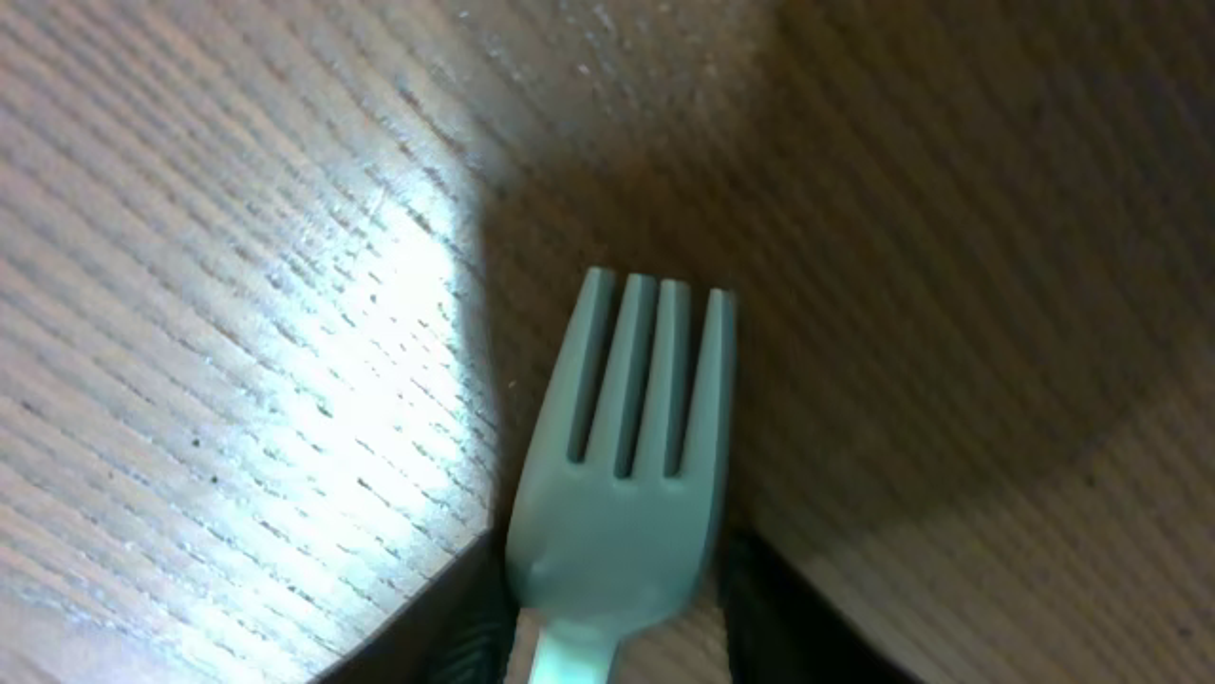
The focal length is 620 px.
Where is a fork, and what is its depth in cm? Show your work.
Location: (617, 500)
Endpoints: (525, 466), (721, 505)
Apparent span = sqrt((721 - 525)^2 + (505 - 466)^2) = 200 px
Physical span ≈ 2.5 cm
Depth = focal length * physical span / apparent span = 620 * 2.5 / 200 = 7.8 cm
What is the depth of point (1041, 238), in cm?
7.3
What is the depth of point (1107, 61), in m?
0.066
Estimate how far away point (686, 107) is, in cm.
6.8
